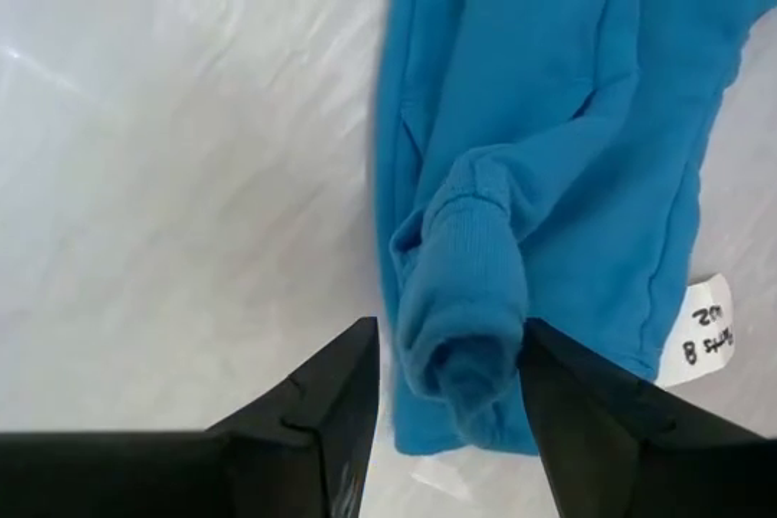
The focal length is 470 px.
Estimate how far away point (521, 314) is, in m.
0.11
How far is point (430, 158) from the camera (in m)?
0.16
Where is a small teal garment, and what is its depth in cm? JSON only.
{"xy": [551, 95], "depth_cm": 16.0}
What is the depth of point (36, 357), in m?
0.15
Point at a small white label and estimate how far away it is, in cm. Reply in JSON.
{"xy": [698, 350], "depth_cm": 18.7}
